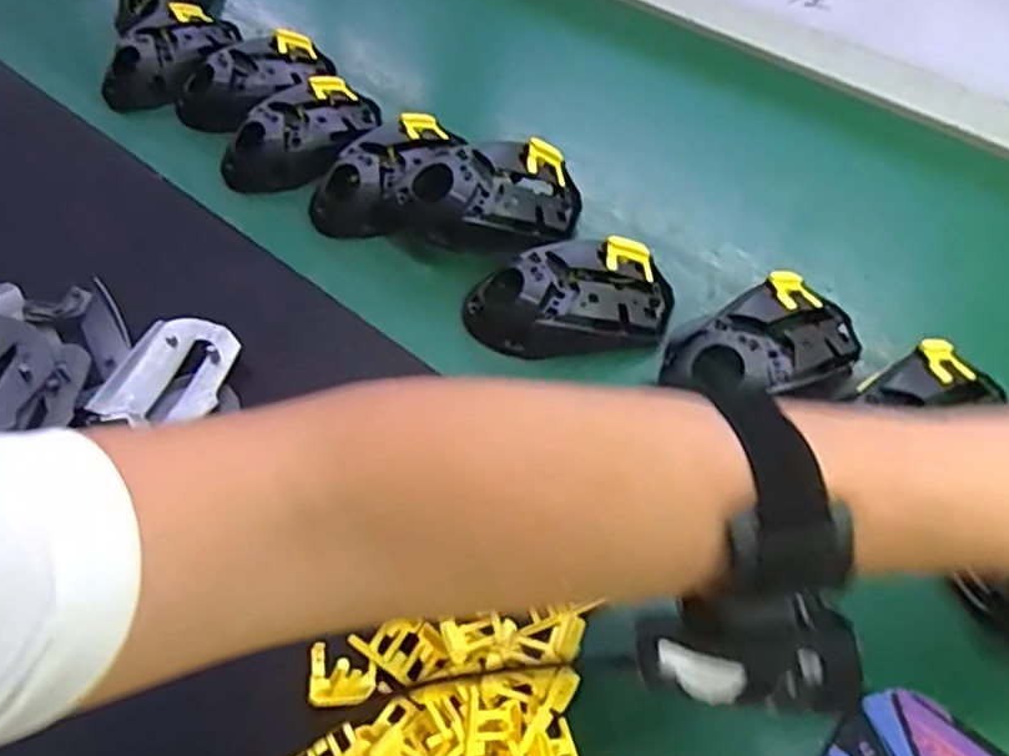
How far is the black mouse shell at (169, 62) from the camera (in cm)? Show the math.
Endpoints: (107, 105), (208, 14)
True span ≈ 10.3 cm
Span in the image = √((208 − 107)² + (105 − 14)²) = 136 px
Focal length ≈ 810 px
Depth = focal length × true span / span in the image = 810 × 10.3 / 136 = 61.3 cm
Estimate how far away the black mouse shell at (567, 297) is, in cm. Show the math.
Endpoints: (460, 311), (672, 289)
True span ≈ 12.1 cm
Span in the image = √((672 − 460)² + (311 − 289)²) = 213 px
Depth = focal length × true span / span in the image = 810 × 12.1 / 213 = 46.0 cm
